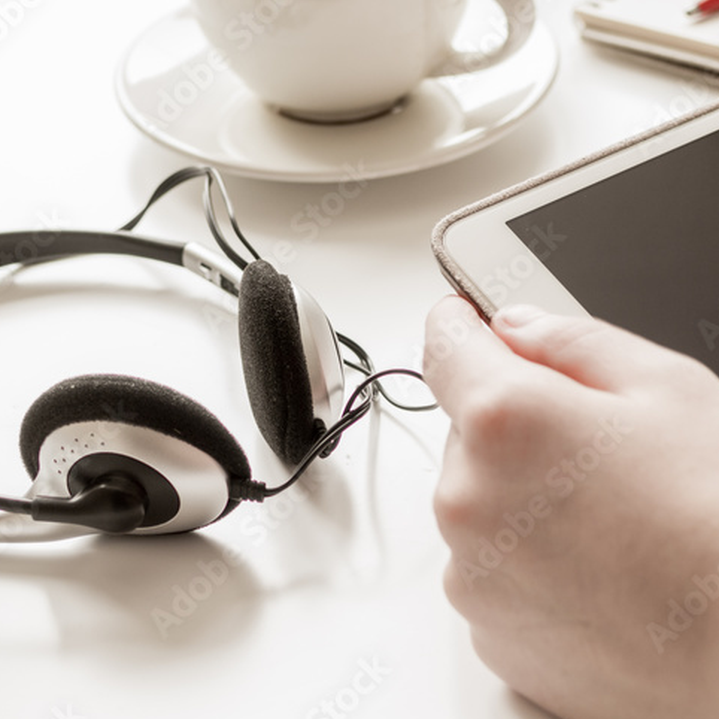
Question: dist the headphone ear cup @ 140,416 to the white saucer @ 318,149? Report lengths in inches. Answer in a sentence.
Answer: Taking depth into account, the headphone ear cup @ 140,416 and the white saucer @ 318,149 are 6.4 in apart.

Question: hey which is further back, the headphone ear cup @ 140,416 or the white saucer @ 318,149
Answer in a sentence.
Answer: For the headphone ear cup @ 140,416 versus the white saucer @ 318,149, the deeper object is the white saucer.

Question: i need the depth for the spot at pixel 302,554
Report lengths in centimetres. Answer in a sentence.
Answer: From where the picture was taken, the spot at pixel 302,554 is about 51.4 cm away.

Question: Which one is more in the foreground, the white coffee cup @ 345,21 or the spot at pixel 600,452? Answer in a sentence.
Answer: Looking at the white coffee cup @ 345,21 and the spot at pixel 600,452, the camera sits closer to the spot at pixel 600,452.

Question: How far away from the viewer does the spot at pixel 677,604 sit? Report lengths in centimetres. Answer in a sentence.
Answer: Seen from the camera, the spot at pixel 677,604 lies at a depth of 45.6 cm.

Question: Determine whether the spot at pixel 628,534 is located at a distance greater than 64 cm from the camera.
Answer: No

